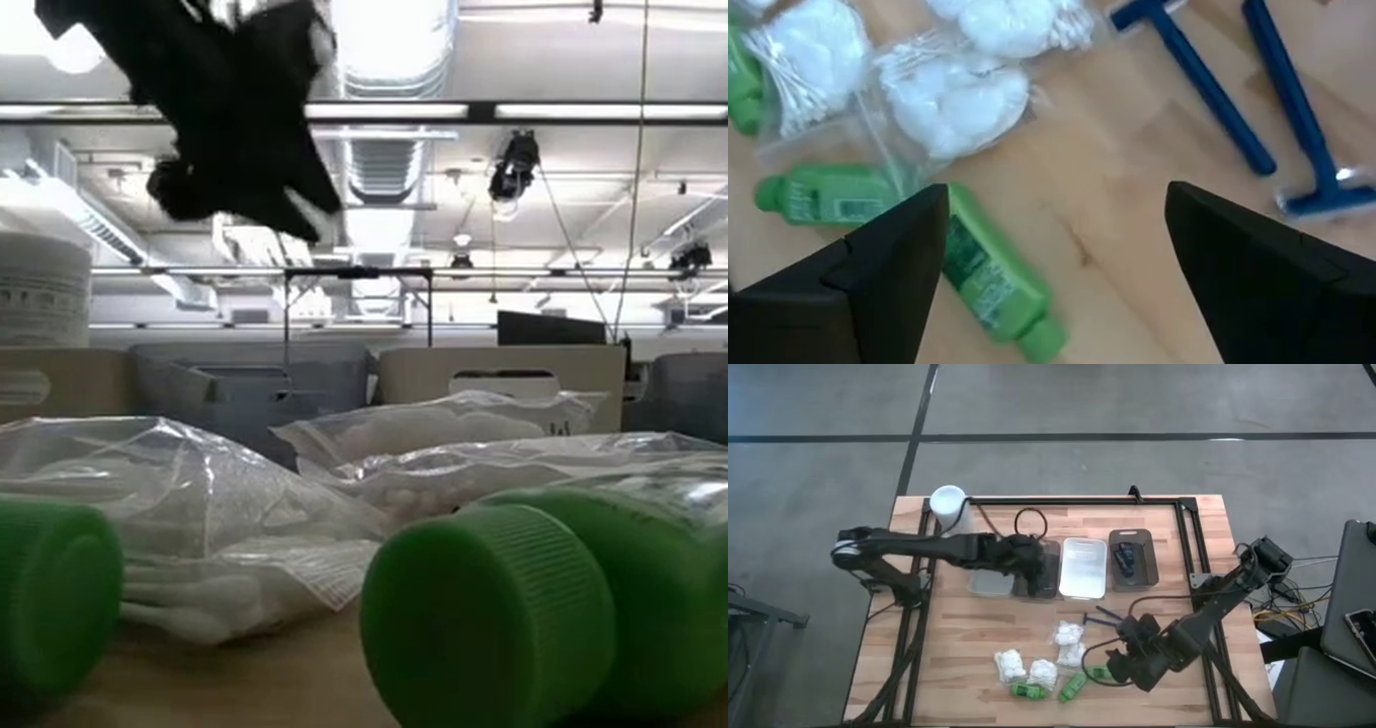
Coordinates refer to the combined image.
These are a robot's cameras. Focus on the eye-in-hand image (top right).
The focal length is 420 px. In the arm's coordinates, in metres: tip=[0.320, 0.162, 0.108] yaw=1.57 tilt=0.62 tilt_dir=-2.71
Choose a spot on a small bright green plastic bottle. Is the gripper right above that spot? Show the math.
Small bright green plastic bottle: at (991, 278)
Spot straight below the gripper: (1112, 212)
Offset right in the picture: about -0.056 m
Offset up in the picture: about -0.032 m
Picture right, in the arm's axes = (cos(yaw), sin(yaw)) = (cos(1.57), sin(1.57)) = (0.001, 1.000)
Picture up, in the arm's axes = (-sin(yaw), cos(yaw)) = (-1.000, 0.001)
Move = offset right * picture right + offset up * picture up = -0.056 * (0.001, 1.000) + (-0.032) * (-1.000, 0.001) = (0.032, -0.056) m
New position = tip + move = (0.320, 0.162) + (0.032, -0.056) = (0.352, 0.106) m
Length of the move = sqrt(0.032^2 + (-0.056)^2) = 0.064 m
Lined up (within 0.02 m)? 0.064 >= 0.02, so no
